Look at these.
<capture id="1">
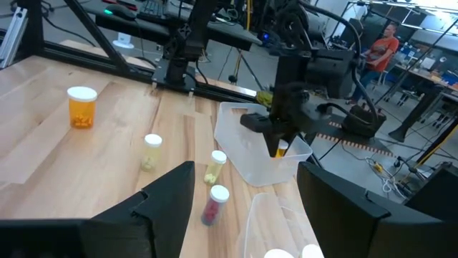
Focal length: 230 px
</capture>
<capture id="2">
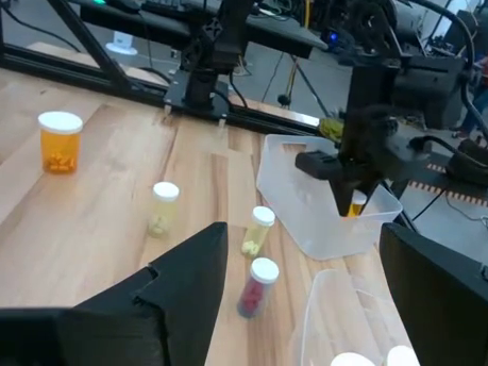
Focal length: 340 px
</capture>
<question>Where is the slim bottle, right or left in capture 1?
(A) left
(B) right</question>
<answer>A</answer>
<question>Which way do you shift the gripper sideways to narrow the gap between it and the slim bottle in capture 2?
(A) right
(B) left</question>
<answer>B</answer>
